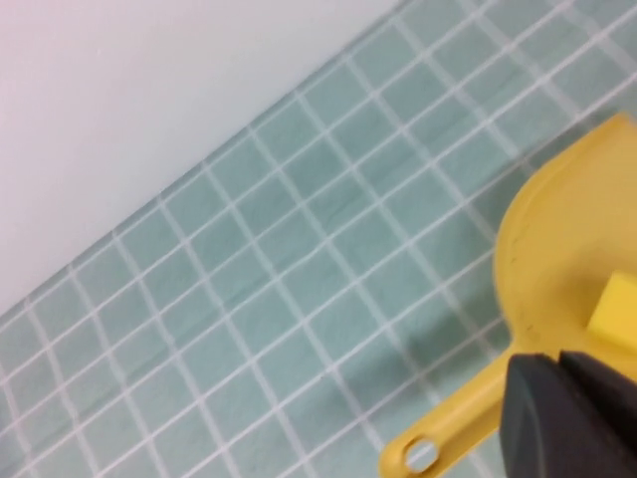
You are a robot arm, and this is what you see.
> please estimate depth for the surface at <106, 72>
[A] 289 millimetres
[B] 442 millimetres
B
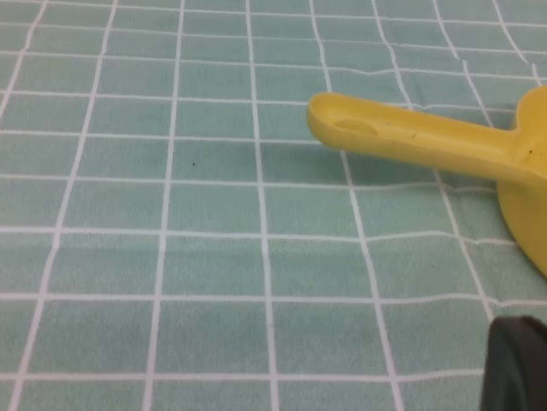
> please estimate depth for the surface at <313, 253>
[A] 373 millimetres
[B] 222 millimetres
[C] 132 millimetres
A
